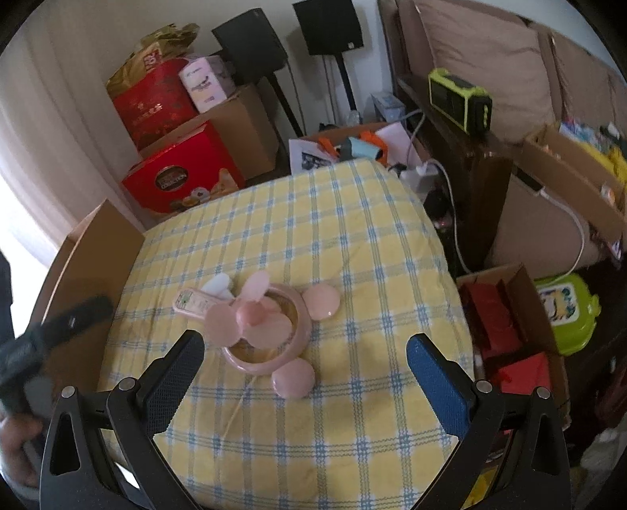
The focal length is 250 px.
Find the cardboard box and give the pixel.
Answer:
(92, 252)

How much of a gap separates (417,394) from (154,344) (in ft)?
0.90

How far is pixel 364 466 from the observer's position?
118 millimetres

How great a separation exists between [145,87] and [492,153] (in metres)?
0.83

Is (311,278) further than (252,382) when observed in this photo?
Yes

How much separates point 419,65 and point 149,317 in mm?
993

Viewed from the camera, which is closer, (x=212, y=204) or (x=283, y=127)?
(x=212, y=204)

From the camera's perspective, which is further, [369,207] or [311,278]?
[369,207]

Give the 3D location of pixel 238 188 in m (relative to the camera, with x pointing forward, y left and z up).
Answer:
(0.656, 0.210, 0.190)

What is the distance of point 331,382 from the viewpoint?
166 millimetres

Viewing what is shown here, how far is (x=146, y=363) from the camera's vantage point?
0.706 feet

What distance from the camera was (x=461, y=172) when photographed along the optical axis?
1.213ft

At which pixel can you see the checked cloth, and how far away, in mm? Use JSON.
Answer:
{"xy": [351, 244], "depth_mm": 240}

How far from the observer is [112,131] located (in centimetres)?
47.5

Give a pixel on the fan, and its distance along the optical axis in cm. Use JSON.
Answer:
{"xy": [264, 327], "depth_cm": 17.0}

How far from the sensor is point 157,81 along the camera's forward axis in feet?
1.46

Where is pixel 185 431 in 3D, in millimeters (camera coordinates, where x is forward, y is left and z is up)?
(158, 116, -162)

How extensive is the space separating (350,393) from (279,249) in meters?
0.16

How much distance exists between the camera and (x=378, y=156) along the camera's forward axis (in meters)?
0.59

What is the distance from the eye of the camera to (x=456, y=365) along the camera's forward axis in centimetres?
7.4
